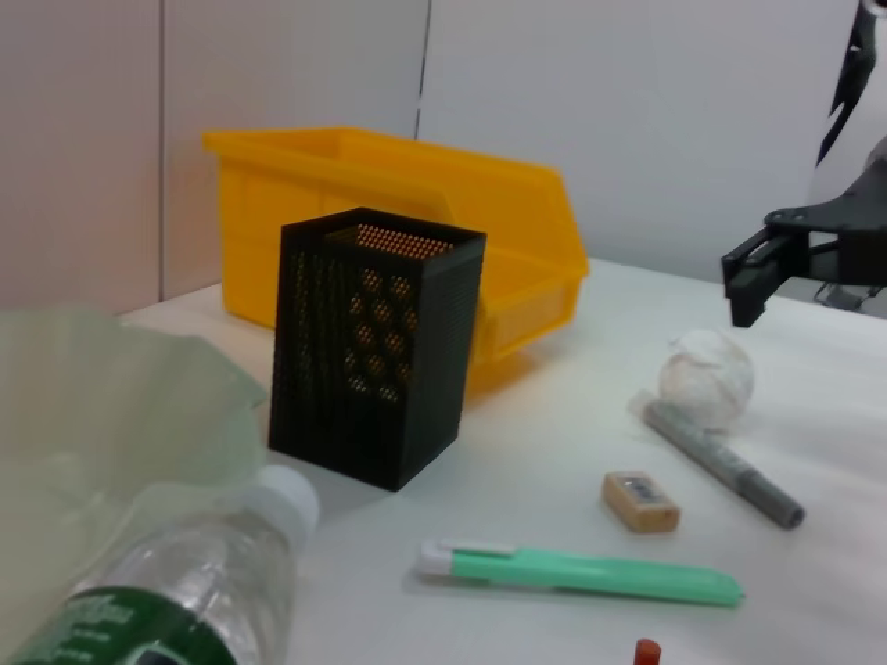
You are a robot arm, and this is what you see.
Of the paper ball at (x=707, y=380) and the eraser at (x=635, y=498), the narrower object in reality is the eraser.
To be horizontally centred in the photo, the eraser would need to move left.
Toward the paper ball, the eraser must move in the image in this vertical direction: up.
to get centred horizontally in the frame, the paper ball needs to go left.
